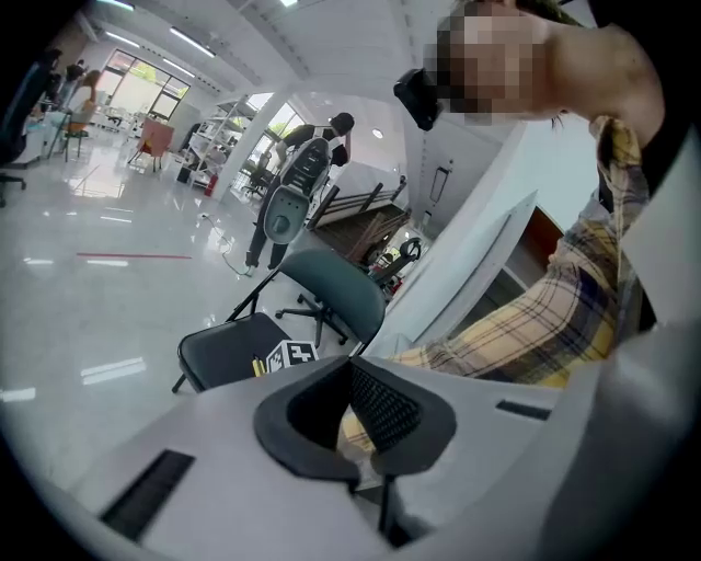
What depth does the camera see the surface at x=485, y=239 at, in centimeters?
43.4 cm
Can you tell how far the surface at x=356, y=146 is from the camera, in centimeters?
341.3 cm
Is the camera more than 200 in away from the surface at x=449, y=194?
no
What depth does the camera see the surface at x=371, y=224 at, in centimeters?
369.0 cm
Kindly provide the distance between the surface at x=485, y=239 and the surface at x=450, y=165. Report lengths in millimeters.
2927 mm
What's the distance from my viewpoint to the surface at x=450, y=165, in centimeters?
229.0 cm
